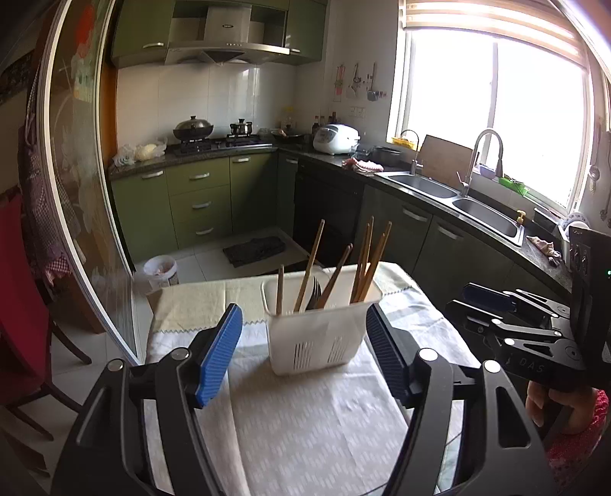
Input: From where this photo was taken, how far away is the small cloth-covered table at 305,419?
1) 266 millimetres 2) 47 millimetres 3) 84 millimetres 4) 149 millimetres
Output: 1) 266 millimetres
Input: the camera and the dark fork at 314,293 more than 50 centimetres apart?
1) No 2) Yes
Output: 1) No
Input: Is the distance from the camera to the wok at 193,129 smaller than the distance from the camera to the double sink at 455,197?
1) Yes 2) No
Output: 2) No
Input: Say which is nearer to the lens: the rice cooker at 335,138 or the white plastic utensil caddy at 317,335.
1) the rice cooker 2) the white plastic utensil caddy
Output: 2) the white plastic utensil caddy
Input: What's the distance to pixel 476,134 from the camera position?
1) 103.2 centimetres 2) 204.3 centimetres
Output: 1) 103.2 centimetres
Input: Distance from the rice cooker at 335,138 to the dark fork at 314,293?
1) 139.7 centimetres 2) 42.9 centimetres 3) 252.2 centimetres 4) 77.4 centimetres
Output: 1) 139.7 centimetres
